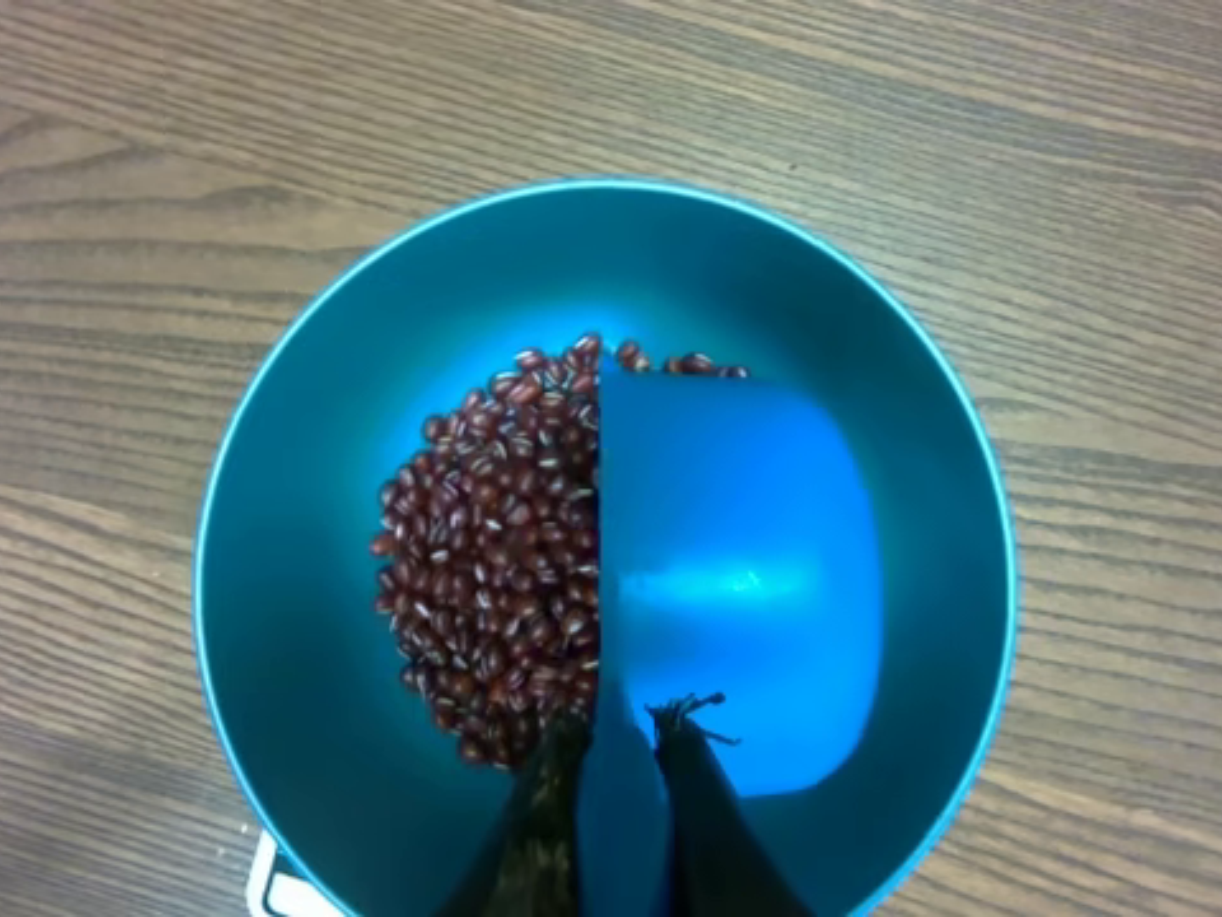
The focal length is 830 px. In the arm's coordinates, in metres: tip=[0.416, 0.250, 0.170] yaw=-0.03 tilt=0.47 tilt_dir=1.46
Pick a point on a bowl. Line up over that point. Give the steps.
Bowl: pixel (658, 263)
Going straight down, the gripper lands at: (627, 582)
Offset right in the image ≈ 0.006 m
Offset up in the image ≈ 0.085 m
Image right, in the arm's axes = (cos(yaw), sin(yaw)) = (cos(-0.03), sin(-0.03)) = (1.000, -0.030)
Image up, in the arm's axes = (-sin(yaw), cos(yaw)) = (0.030, 1.000)
Move = offset right × image right + offset up × image up = 0.006 × (1.000, -0.030) + 0.085 × (0.030, 1.000) = (0.009, 0.085) m
New position = tip + move = (0.416, 0.250) + (0.009, 0.085) = (0.425, 0.335) m
Length of the move = √(0.009² + 0.085²) = 0.085 m
Lined up already (within 0.02 m)? 0.085 ≥ 0.02, so no
